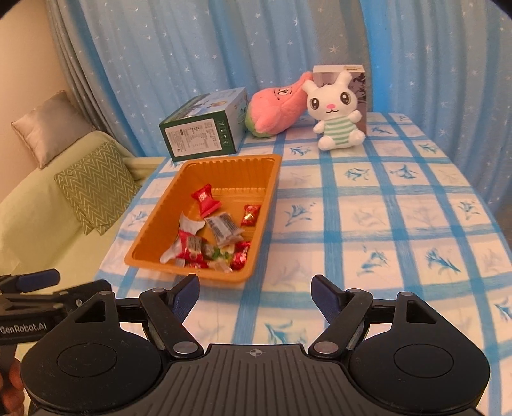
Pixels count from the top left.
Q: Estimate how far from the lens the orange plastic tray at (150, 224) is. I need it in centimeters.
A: Roughly 38.9 cm.
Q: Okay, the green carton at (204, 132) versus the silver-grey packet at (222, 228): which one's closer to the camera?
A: The silver-grey packet.
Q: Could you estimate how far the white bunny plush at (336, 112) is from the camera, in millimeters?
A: Roughly 483 mm.
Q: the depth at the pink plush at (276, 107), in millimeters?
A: Roughly 585 mm.
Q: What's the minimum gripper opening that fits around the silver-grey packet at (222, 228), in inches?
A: Roughly 1.6 in.
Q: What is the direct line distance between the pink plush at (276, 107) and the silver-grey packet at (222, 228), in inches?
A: Roughly 15.2 in.
